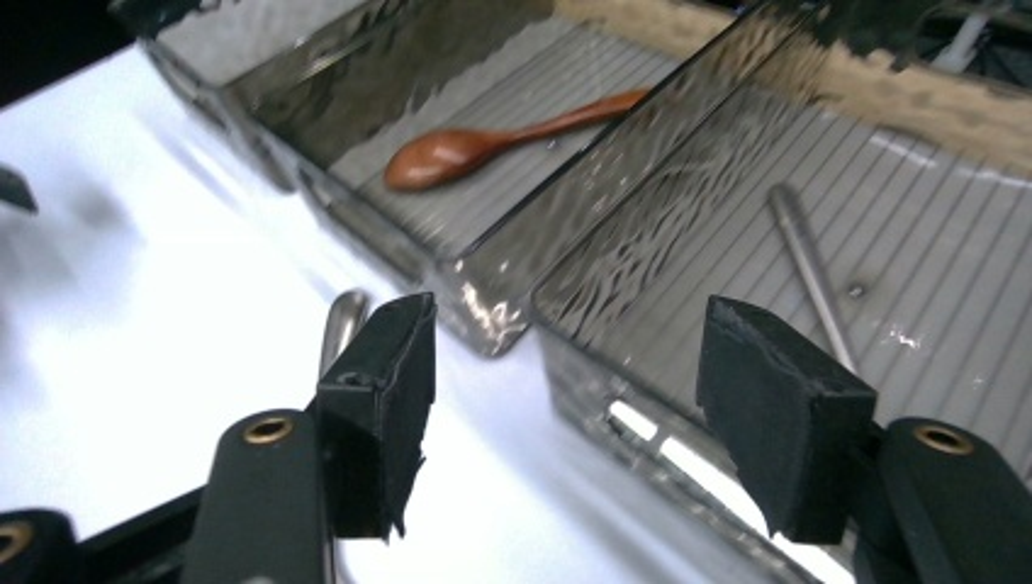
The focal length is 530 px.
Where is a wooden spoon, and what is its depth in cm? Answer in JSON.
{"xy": [446, 152], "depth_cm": 30.2}
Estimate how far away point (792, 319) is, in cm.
23.0
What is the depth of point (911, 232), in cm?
24.9
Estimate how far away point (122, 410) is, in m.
0.253
